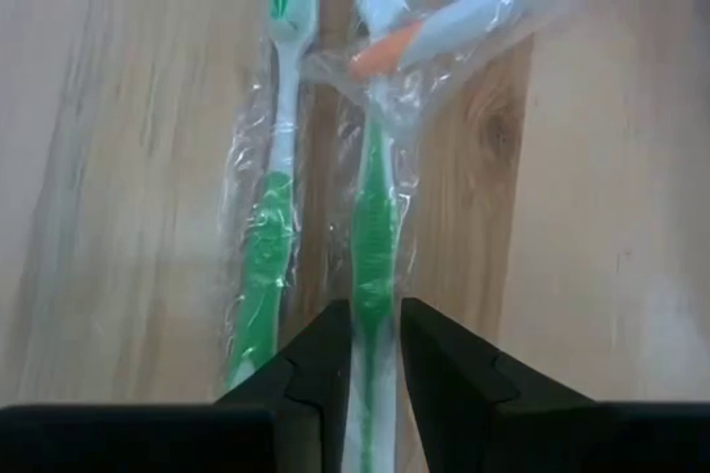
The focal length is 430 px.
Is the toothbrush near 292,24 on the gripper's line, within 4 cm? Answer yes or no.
no
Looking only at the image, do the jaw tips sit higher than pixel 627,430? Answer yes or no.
Yes.
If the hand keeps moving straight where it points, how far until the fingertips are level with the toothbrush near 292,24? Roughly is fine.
Something like 0.04 m.
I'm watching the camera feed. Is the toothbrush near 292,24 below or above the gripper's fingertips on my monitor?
The toothbrush near 292,24 appears above the gripper's fingertips in the photo.
